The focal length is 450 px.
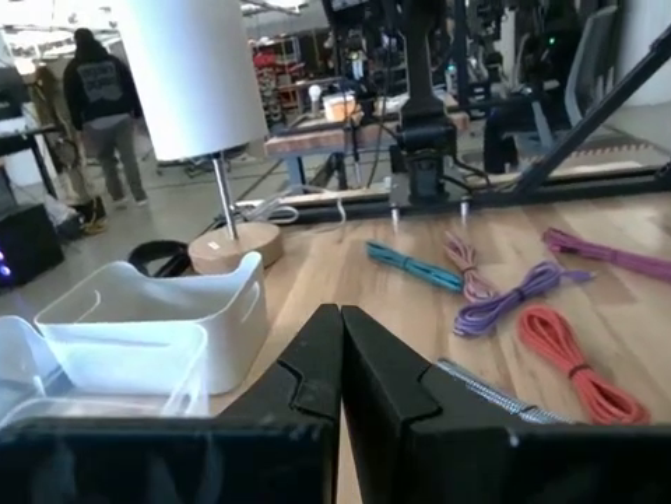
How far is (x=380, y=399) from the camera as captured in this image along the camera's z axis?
2.78 inches

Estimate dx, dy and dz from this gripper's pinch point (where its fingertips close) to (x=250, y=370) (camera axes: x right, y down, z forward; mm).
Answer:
(-82, 91, 310)

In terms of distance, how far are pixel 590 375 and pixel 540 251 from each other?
254 millimetres

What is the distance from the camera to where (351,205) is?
0.824 meters

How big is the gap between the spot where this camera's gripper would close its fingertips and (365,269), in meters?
0.479

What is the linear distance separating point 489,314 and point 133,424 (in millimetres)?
440

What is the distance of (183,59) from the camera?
512 millimetres

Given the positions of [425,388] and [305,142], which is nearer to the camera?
[425,388]

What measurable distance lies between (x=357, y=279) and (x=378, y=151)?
4.773 feet

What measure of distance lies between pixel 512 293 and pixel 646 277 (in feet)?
0.452

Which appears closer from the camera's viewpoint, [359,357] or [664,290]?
[359,357]

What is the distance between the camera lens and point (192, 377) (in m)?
0.297

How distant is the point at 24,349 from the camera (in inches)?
14.39

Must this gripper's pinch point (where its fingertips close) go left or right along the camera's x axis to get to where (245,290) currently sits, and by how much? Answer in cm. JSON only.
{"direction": "left", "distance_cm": 8.4}

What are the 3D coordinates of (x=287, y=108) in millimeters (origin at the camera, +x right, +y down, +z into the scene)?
(-591, -1724, 5432)

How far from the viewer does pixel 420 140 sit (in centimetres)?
71.1

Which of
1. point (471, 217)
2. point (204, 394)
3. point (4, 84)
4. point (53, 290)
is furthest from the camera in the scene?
point (4, 84)

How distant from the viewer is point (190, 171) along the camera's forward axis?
562.9 cm

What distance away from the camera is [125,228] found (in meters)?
4.003

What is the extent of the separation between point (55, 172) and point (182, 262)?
15.166ft

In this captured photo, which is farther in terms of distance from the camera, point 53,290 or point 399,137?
point 53,290

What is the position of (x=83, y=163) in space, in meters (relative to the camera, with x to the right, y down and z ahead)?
(-2.617, -0.922, 4.489)

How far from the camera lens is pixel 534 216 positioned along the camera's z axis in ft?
2.221

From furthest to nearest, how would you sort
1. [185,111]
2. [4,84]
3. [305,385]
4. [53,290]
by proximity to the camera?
[4,84], [53,290], [185,111], [305,385]

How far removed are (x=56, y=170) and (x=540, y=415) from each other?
196.45 inches

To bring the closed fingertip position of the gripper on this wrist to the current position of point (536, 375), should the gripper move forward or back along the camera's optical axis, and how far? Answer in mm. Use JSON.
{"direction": "forward", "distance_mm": 256}

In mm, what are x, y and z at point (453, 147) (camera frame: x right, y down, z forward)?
(185, -165, 736)
